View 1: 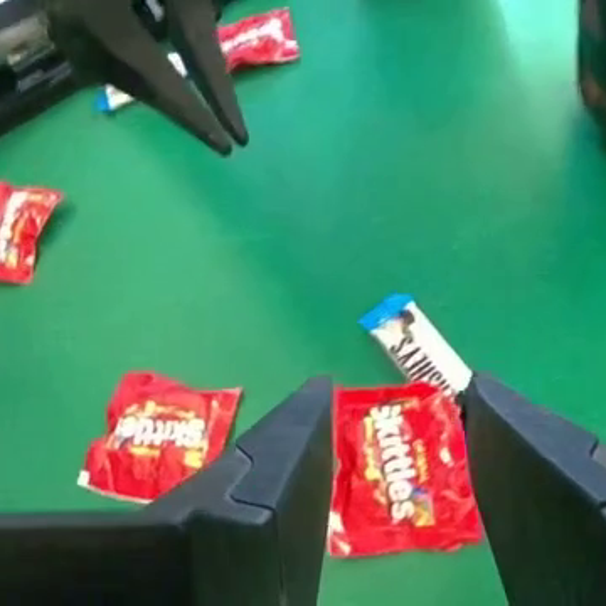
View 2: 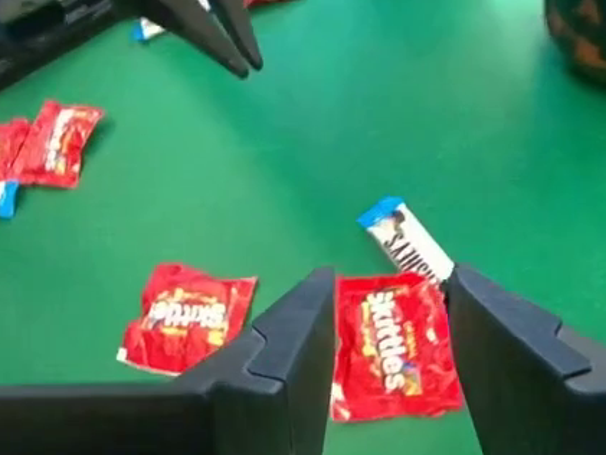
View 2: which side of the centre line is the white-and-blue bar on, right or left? Right
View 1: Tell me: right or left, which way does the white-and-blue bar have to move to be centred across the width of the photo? Left
